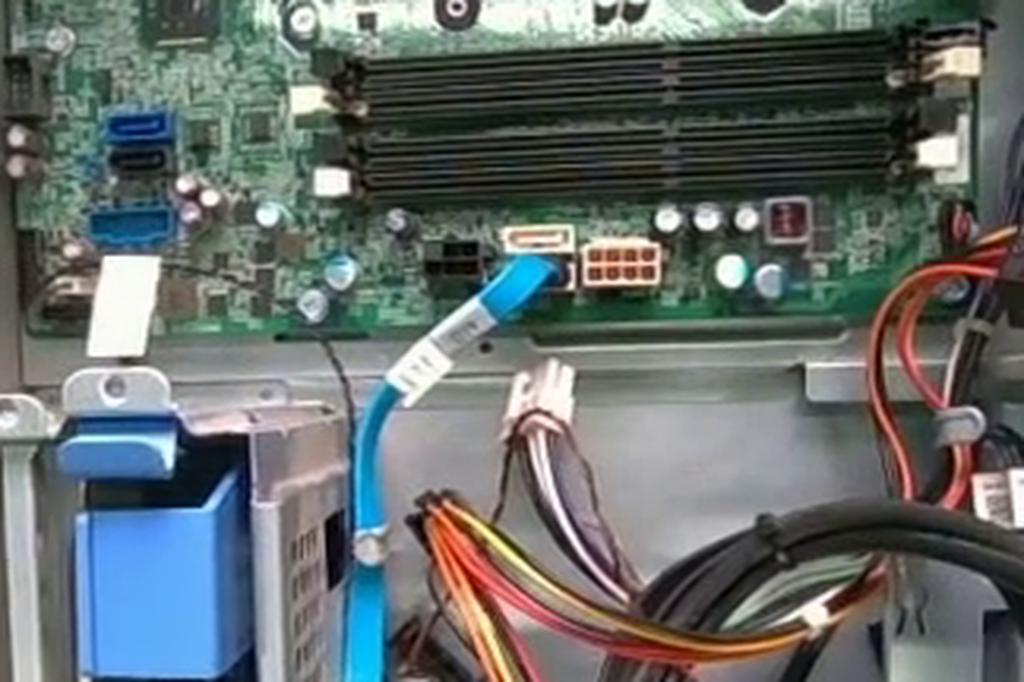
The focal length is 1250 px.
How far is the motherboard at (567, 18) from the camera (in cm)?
31.5
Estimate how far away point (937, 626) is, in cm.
26.8
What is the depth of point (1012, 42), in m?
0.304
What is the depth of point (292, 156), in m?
0.324
